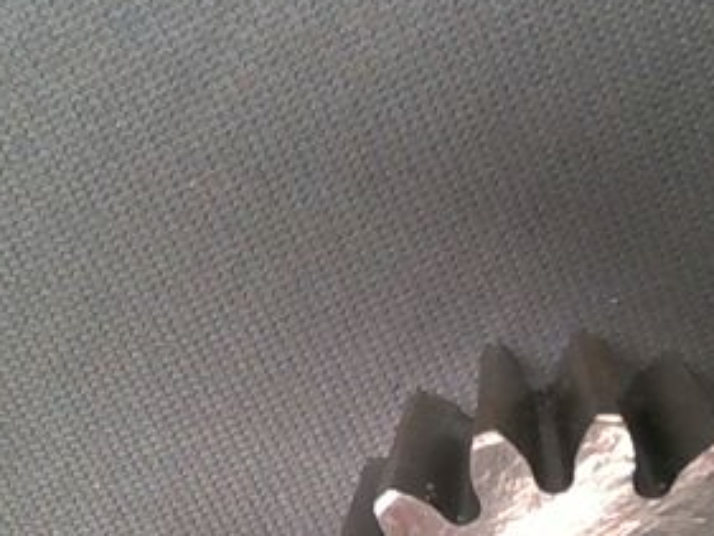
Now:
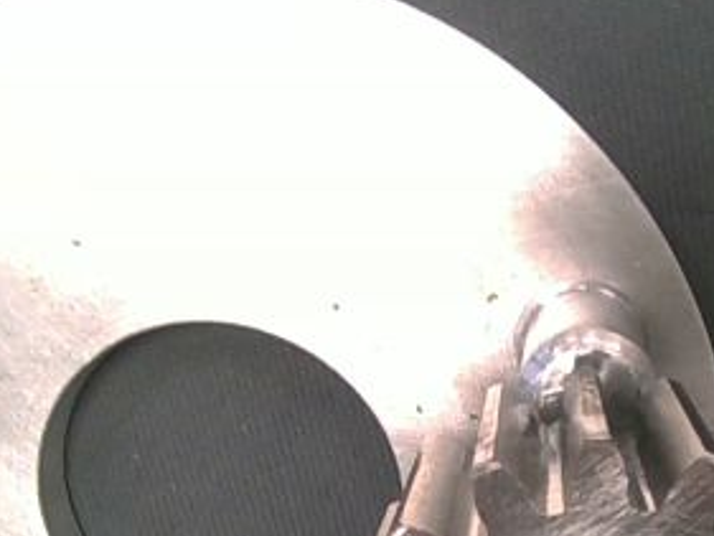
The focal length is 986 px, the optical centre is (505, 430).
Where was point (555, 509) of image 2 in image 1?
moved
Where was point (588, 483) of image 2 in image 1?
moved
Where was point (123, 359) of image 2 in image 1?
out of view
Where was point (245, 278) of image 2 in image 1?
out of view
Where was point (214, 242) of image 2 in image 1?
out of view
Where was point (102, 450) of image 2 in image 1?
out of view
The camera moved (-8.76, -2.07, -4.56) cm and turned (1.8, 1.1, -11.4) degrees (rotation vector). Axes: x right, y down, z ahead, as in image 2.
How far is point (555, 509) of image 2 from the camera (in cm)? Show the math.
Same point in image 1: it moved, so can't triangulate
Depth by eye ≈ 7.1 cm
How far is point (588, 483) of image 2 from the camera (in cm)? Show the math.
Same point in image 1: it moved, so can't triangulate
Depth by eye ≈ 7.0 cm
